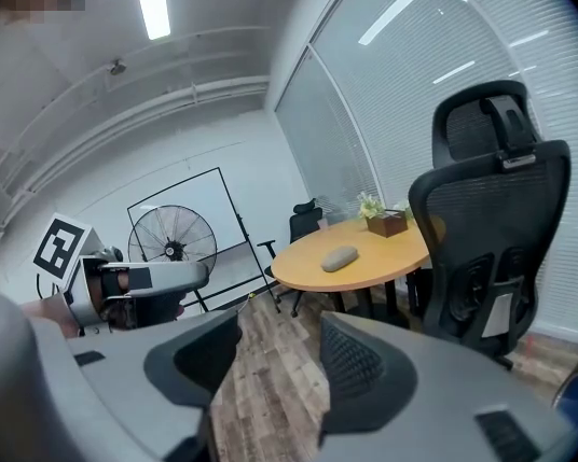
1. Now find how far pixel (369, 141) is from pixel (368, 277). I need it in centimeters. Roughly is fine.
104 cm.
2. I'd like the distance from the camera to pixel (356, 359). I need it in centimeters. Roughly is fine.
7 cm.
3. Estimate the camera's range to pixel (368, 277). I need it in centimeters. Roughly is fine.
48 cm.
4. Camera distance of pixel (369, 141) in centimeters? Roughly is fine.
106 cm.
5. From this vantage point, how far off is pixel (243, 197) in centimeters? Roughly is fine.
203 cm.
